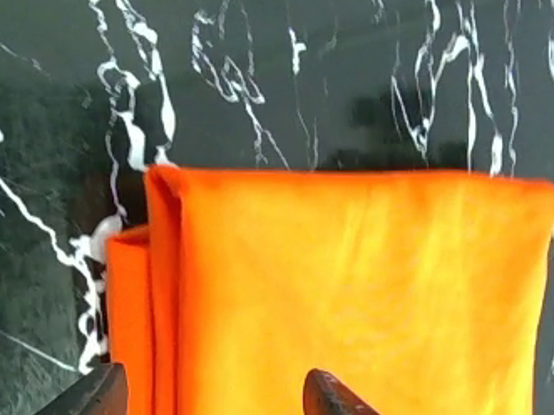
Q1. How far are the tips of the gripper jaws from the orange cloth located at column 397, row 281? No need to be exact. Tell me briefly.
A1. Approximately 0.13 metres.

